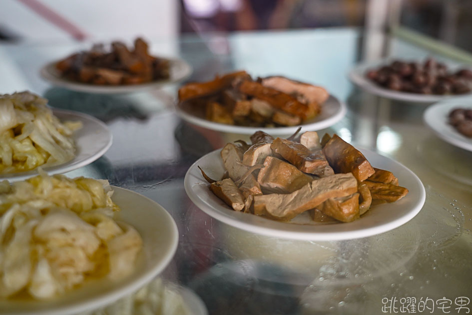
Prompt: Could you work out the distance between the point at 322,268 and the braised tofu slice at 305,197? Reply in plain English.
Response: The straight-line distance between the point at 322,268 and the braised tofu slice at 305,197 is 2 inches.

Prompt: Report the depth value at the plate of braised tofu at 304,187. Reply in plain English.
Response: From where the picture was taken, the plate of braised tofu at 304,187 is about 19 inches away.

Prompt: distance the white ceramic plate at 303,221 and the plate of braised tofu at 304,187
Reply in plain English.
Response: The vector from the white ceramic plate at 303,221 to the plate of braised tofu at 304,187 has a length of 1 inch.

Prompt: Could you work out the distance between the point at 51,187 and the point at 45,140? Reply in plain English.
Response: Measured point to point, the point at 51,187 and the point at 45,140 are 4 inches apart.

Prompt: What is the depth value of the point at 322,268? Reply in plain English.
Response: The range from the camera to the point at 322,268 is 18 inches.

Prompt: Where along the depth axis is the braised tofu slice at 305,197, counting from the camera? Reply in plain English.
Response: The braised tofu slice at 305,197 has a depth from the camera of 19 inches.

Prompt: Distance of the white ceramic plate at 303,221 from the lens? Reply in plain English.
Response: The camera is separated from the white ceramic plate at 303,221 by 19 inches.

